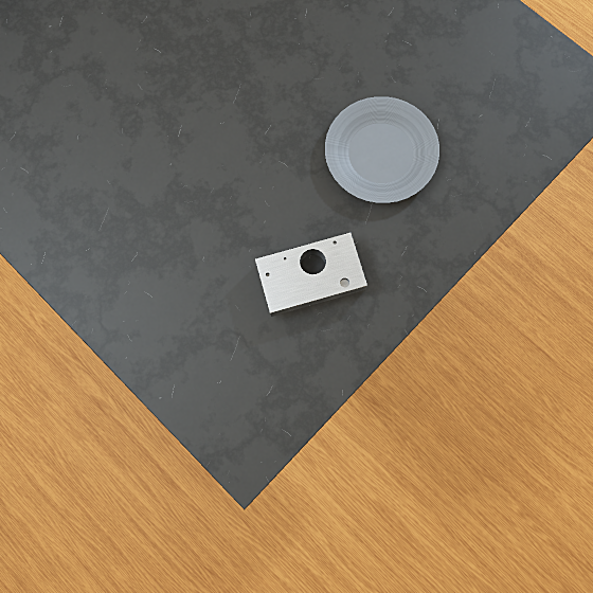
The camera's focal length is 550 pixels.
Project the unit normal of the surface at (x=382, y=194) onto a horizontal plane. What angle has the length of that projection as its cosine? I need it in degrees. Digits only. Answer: 68
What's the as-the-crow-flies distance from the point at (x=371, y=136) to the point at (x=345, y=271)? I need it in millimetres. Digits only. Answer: 269
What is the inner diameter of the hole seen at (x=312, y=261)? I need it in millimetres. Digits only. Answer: 44
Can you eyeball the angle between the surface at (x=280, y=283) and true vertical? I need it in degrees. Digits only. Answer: 90
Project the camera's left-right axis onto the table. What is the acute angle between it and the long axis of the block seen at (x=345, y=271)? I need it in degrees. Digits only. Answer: 16
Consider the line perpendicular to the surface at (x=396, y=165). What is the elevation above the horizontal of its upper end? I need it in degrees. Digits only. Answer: 90
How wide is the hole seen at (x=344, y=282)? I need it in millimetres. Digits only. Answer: 16
